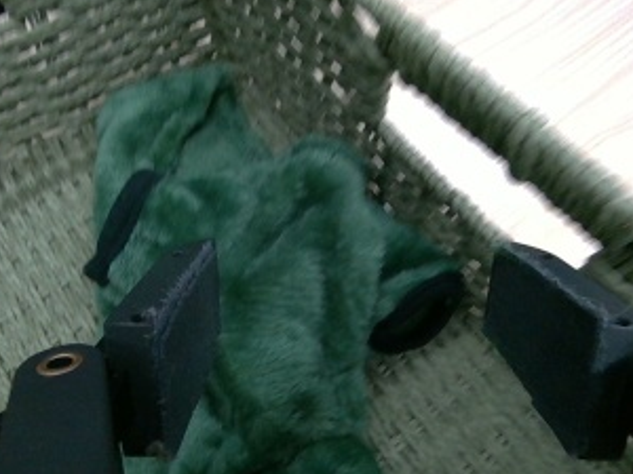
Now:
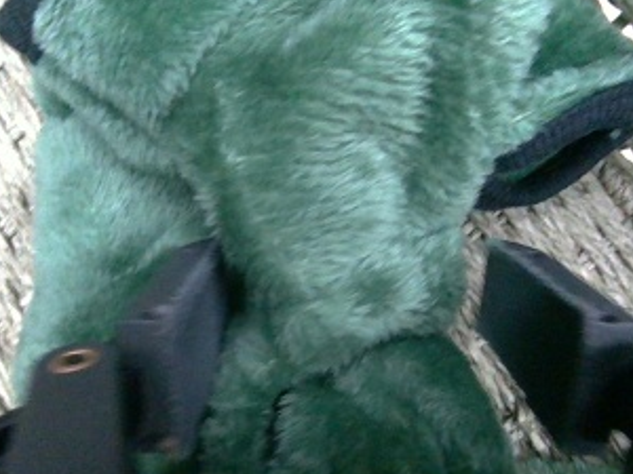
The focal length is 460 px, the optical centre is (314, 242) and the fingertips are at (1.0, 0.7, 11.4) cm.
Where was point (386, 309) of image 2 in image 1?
[311, 415]
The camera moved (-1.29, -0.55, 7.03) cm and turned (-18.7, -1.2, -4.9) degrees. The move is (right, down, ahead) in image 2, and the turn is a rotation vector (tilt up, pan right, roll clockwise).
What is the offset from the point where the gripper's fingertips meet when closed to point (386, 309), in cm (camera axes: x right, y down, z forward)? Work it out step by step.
Same point in image 1: (311, 415)
Lens distortion: small
Corrected for the turn = (311, 415) rotated by (18.7, 1.2, 4.9) degrees = (313, 257)
Disparity in x = 313 - 386 = -73 px
Pixels from centre = 313 - 314 = -1 px
Depth = (focal length * move right - pixels from centre * move ahead) / disparity = (460 * (-1.29) - (-1) * 7.03) / (-73) = (-593.4 - (-7.03)) / (-73) = -586.37 / (-73) = 8.0 cm
Right of the camera = (x - centre x) * depth / focal length = (386 - 314) * 8.0 / 460 = 1.3 cm
Down from the camera = (y - centre y) * depth / focal length = (309 - 242) * 8.0 / 460 = 1.2 cm
From the fingertips = (right, down, depth) - fingertips = (1.3, 1.2, 8.0) - (1.0, 0.7, 11.4) = (0.3, 0.5, -3.4) cm
If I closed now, would that point be between the fingertips? maybe
